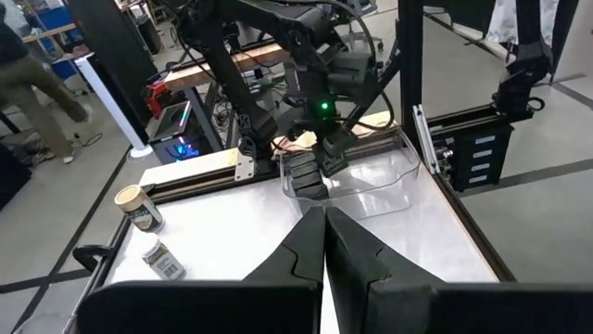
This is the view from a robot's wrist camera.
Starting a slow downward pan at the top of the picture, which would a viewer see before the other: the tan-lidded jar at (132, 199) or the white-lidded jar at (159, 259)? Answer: the tan-lidded jar
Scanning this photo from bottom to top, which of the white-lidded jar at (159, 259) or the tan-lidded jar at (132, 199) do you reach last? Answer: the tan-lidded jar
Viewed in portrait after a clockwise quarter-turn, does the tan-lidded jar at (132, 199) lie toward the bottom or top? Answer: top
